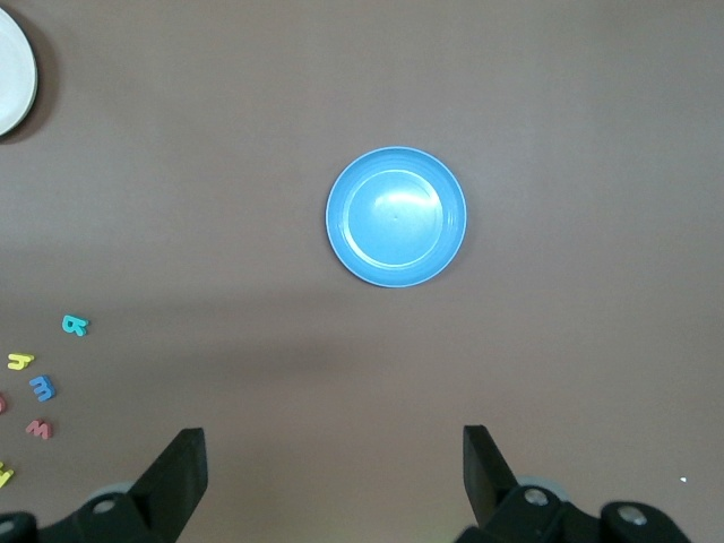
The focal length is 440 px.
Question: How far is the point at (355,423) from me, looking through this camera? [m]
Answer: Around 0.674 m

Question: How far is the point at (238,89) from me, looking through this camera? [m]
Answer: Around 0.623 m

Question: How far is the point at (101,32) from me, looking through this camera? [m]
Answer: Around 0.619 m

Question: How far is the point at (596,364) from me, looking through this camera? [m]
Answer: Around 0.655 m

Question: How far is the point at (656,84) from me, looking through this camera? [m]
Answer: Around 0.608 m

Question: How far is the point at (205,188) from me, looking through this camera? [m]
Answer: Around 0.640 m

